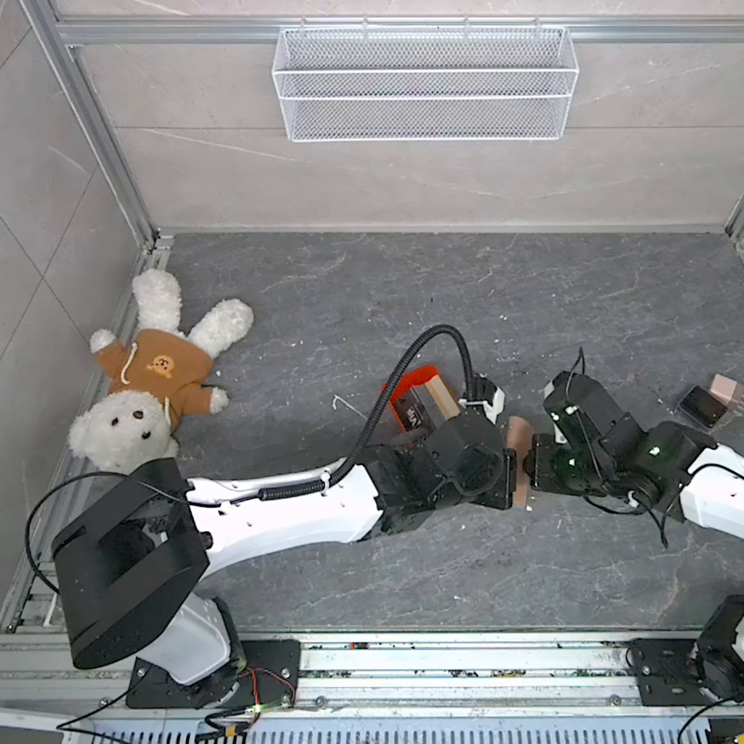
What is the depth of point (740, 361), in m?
1.048
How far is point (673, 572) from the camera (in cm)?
83.2
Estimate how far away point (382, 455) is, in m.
0.619
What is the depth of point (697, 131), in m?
1.103
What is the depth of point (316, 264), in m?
1.182
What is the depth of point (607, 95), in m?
1.045
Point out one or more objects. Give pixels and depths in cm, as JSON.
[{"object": "white wire mesh basket", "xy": [513, 103], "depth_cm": 100.5}, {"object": "small black pink box", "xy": [705, 406], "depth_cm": 96.0}]
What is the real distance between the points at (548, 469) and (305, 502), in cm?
33.4
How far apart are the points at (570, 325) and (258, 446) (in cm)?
56.1
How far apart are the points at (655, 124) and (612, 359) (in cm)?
41.9
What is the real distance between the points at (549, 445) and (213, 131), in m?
0.770
